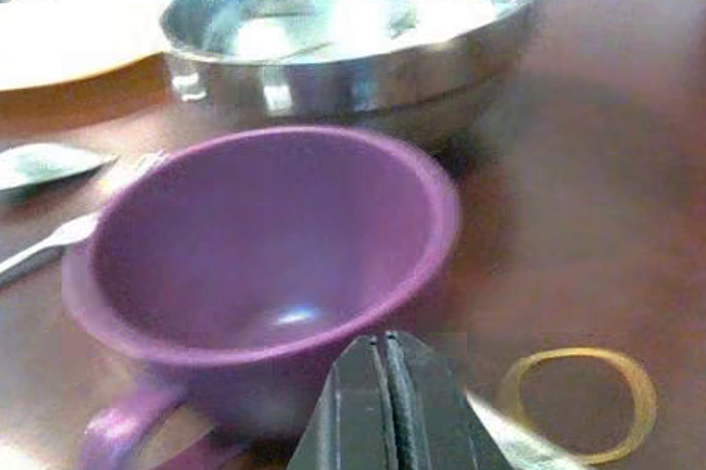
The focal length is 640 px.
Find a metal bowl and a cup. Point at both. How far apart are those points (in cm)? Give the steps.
Metal bowl: pixel (268, 43), depth ≈ 32.6 cm
Cup: pixel (271, 246), depth ≈ 21.9 cm
Gap across the image ≈ 10.9 cm
Depth gap = 32.6 − 21.9 = 10.7 cm
Distance = √(gap across the image² + depth gap²) = √(10.9² + 10.7²) = 15.3 cm
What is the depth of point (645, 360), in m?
0.200
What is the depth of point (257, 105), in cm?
25.3
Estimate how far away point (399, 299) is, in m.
0.133
